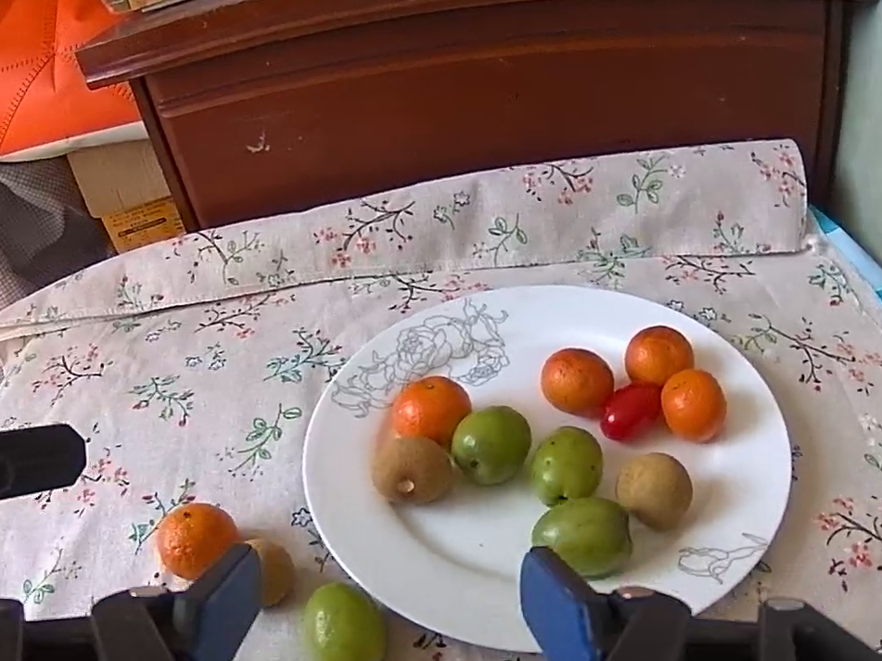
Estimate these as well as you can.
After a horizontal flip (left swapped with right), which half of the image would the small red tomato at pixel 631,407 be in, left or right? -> Left
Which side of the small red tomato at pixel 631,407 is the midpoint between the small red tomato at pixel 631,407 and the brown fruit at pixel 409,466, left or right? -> Left
